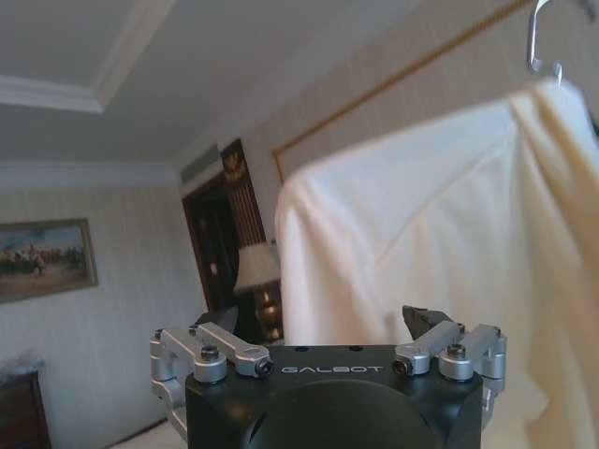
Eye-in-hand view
Input: Calculate the distance from the spot at column 25, row 121 to the spot at column 508, row 22. I need it in metres. Return JSON.
Output: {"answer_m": 2.95}
Input: camera distance: the spot at column 264, row 30 less than the spot at column 135, row 210? Return JSON.
Output: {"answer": true}
Input: How far does the spot at column 508, row 22 lie from the point of view of this shot (metres)? Return JSON.
Output: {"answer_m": 1.72}
